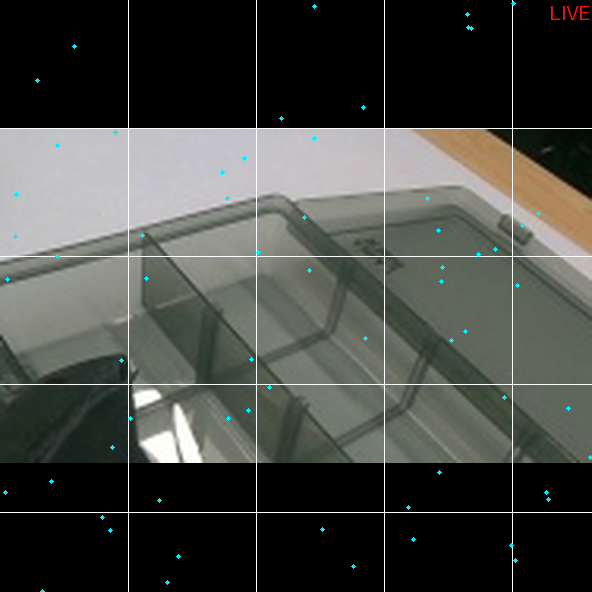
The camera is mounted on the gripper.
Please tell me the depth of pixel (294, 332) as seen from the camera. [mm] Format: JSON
{"estimate_mm": 293}
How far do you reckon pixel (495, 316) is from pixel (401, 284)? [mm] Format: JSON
{"estimate_mm": 48}
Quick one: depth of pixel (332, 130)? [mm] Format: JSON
{"estimate_mm": 445}
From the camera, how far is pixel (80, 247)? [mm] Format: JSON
{"estimate_mm": 254}
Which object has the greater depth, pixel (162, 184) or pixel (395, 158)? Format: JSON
{"estimate": "pixel (395, 158)"}
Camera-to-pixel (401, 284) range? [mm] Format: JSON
{"estimate_mm": 323}
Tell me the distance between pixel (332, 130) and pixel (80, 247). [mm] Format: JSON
{"estimate_mm": 233}
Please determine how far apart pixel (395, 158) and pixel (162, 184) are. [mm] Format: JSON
{"estimate_mm": 150}
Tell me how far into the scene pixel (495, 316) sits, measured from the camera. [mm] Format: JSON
{"estimate_mm": 322}
